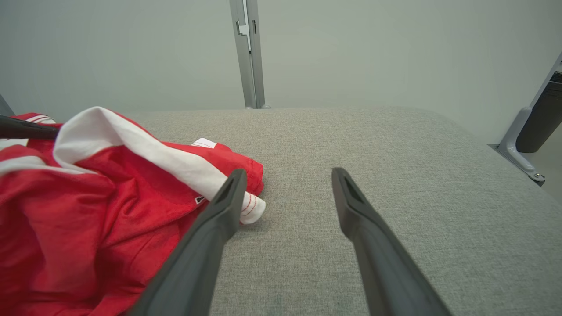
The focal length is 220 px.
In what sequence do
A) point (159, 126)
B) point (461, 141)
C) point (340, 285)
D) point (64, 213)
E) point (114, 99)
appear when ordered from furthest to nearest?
point (114, 99) > point (159, 126) > point (461, 141) > point (340, 285) > point (64, 213)

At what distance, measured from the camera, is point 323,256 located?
0.179m

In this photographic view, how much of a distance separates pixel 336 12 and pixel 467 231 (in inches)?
24.00

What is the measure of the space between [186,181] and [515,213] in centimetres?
31.7

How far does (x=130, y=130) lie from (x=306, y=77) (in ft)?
2.042

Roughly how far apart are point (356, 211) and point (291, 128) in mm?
280

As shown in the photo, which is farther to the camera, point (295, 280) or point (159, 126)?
point (159, 126)

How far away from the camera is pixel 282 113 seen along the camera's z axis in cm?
41.3

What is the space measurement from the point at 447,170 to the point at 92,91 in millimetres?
1016

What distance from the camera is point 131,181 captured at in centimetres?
15.7

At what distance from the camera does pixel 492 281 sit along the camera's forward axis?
162 millimetres

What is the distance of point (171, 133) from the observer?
0.343m

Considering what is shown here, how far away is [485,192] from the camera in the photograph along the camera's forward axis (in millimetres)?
236

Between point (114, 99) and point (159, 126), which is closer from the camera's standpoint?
point (159, 126)

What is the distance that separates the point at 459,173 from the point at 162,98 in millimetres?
820

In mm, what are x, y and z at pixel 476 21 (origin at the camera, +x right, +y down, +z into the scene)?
(539, -377, 575)

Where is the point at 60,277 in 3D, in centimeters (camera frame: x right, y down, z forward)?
(-12.7, 6.9, 11.6)

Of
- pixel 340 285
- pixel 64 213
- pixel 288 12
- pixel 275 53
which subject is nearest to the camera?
pixel 64 213

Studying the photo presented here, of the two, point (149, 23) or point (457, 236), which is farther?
point (149, 23)

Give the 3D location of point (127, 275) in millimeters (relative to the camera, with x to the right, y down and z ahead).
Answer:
(-103, 80, 140)

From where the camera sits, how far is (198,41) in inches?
24.94

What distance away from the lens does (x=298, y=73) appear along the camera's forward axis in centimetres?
68.8

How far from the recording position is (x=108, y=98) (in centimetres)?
74.7
